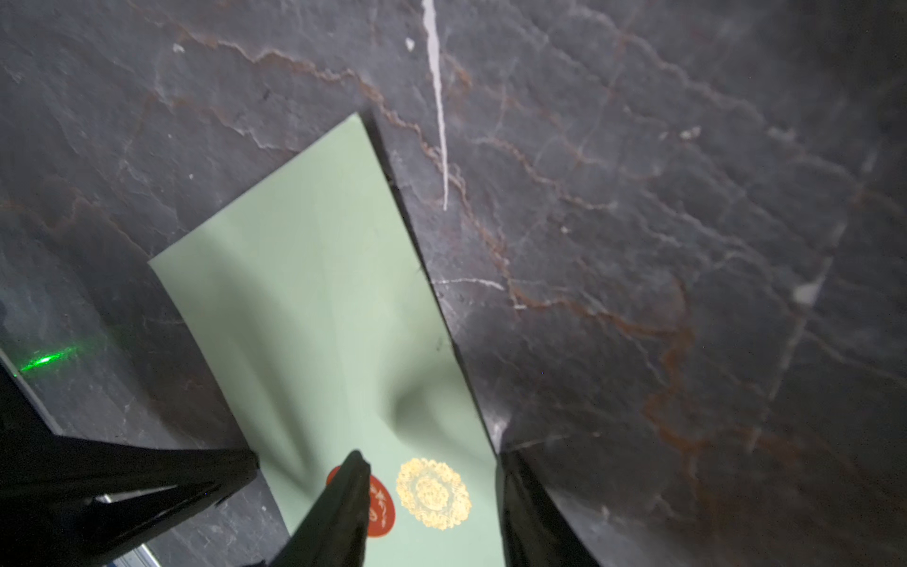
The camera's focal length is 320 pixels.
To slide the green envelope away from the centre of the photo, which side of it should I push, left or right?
right
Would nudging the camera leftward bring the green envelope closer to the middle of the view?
yes
